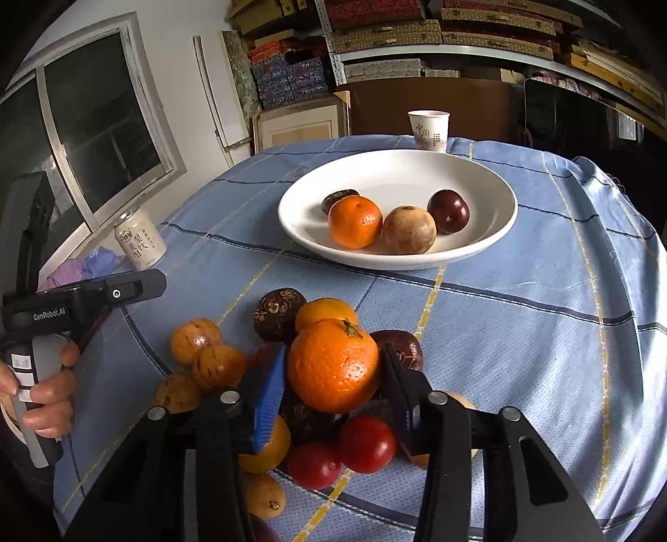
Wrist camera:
the surface at [278, 226]–the surface at [151, 174] distance (m) = 1.308
lens-to-surface at [286, 174] distance (m) = 0.455
camera depth of the surface at [318, 442] (m) = 0.112
